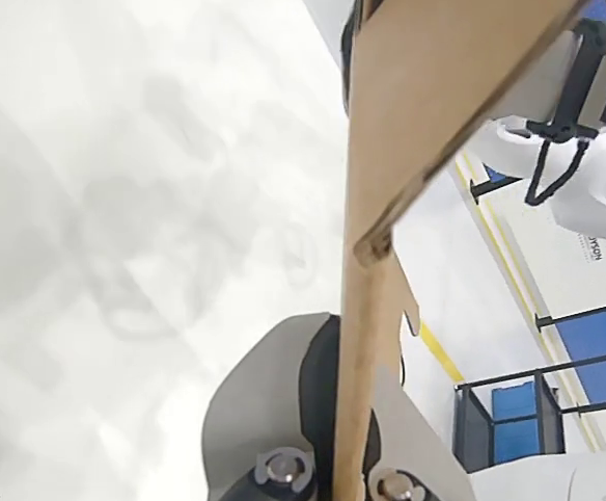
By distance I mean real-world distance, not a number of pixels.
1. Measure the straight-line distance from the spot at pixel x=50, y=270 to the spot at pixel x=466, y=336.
257.8 cm
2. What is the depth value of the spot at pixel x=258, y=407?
10.4 cm
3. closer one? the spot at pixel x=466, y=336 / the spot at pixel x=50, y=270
the spot at pixel x=50, y=270
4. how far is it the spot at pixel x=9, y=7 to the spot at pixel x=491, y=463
235.7 cm
